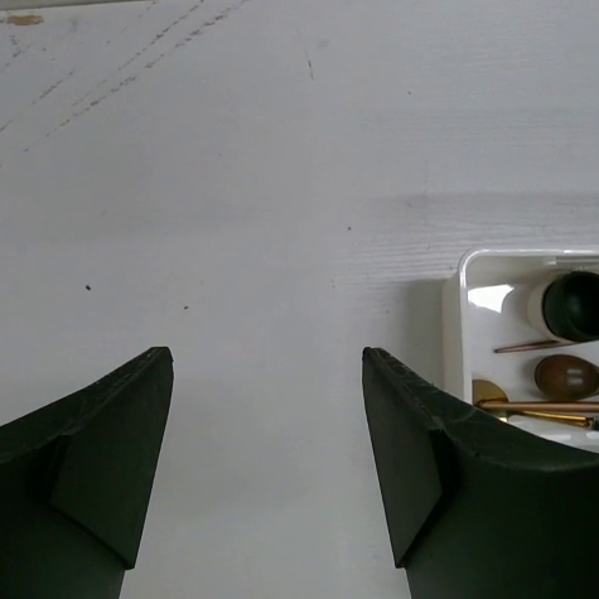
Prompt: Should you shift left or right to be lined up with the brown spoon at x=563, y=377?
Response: Going by the photo, right.

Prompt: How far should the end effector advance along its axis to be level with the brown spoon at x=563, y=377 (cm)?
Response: 9.0 centimetres from the fingertips.

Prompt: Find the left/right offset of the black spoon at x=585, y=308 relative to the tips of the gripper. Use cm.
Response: Close to 20.3 centimetres right.

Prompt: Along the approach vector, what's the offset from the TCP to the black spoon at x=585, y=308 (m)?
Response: Approximately 0.115 metres.

